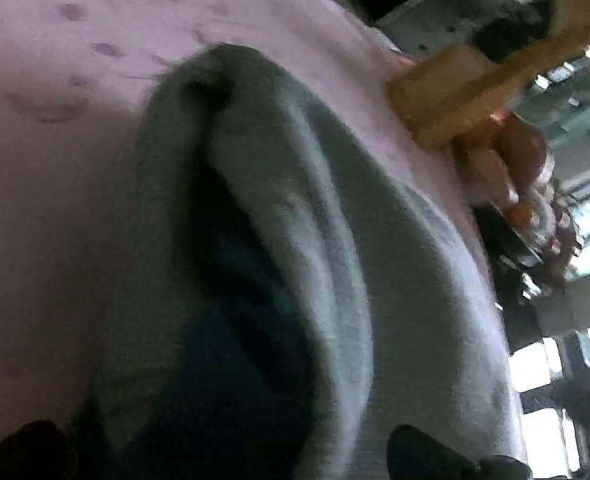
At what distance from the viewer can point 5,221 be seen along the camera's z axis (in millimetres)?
145

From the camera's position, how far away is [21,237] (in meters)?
0.147

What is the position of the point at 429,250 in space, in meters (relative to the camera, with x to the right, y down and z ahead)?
(0.048, 0.003, 0.181)

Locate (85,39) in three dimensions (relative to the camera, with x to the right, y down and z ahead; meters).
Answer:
(-0.091, -0.093, 0.211)

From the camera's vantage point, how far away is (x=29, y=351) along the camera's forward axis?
5.21 inches

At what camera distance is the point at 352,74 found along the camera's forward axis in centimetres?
45.8

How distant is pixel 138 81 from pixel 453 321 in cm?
16.8

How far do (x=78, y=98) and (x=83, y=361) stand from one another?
0.350 feet

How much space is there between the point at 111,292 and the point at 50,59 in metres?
0.103

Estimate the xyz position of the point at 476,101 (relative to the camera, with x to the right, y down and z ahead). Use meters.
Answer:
(0.176, -0.135, 0.471)

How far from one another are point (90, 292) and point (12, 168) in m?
0.050

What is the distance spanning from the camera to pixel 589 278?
0.641 metres

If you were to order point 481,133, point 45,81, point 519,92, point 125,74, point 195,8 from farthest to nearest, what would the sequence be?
point 481,133
point 519,92
point 195,8
point 125,74
point 45,81

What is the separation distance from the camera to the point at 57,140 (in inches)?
6.84

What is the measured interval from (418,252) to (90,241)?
112mm

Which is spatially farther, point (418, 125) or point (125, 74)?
point (418, 125)

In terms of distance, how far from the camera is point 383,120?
46.7 centimetres

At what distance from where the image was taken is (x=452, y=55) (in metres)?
0.466

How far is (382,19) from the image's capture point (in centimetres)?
217.4

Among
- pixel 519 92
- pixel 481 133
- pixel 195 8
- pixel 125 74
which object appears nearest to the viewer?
pixel 125 74

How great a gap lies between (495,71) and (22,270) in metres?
0.440

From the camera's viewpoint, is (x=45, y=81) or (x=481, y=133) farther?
(x=481, y=133)

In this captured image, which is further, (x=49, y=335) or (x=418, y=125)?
(x=418, y=125)
